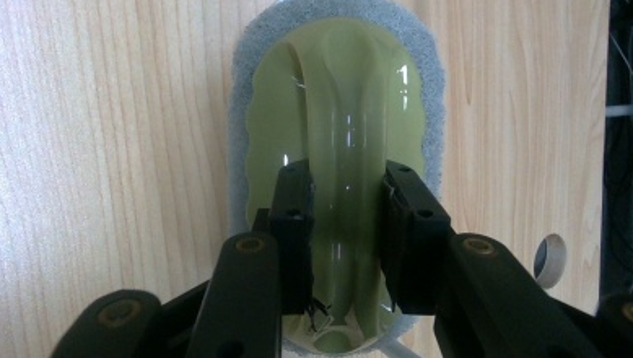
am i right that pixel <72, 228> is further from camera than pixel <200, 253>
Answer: No.
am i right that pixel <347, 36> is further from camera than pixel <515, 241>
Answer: No.
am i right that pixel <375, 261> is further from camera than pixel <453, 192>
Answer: No.
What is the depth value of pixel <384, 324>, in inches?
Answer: Somewhere near 4 inches.
